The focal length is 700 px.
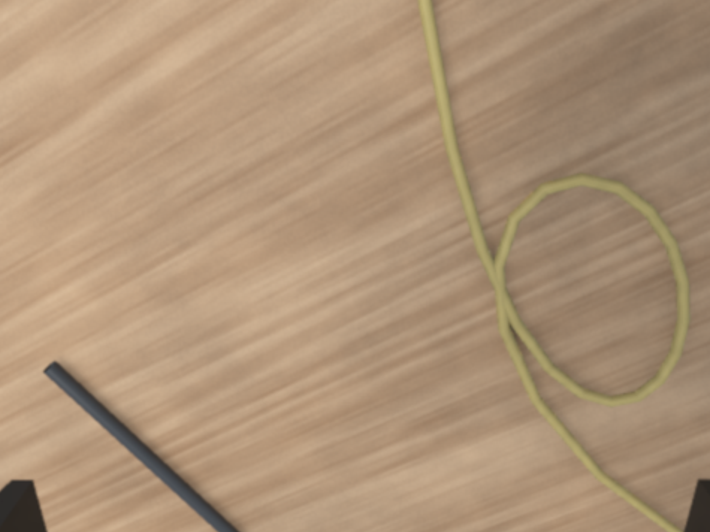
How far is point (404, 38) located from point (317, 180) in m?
0.05

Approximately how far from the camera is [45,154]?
0.21 m

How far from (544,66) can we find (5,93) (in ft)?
0.50

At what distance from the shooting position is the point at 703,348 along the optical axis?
236mm

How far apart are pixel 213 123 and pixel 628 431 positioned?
7.06 inches

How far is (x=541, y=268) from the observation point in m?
0.22

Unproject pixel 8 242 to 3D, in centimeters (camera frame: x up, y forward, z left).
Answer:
(0.7, 22.2, 11.0)

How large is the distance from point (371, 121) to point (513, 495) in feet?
0.51

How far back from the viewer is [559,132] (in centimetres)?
20.3

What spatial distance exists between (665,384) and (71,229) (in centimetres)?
20.5

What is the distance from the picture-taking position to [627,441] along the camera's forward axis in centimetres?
25.5

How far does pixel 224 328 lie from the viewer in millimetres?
235

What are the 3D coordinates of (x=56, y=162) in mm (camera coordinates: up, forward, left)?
(31, 210, 90)

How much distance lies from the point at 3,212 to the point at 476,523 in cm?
20.4

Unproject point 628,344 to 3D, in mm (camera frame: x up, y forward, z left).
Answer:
(-26, 236, -92)

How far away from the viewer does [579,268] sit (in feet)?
0.73

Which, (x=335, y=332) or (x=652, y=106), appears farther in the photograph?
(x=335, y=332)

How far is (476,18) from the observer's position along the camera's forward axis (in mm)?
189

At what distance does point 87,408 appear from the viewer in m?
0.24
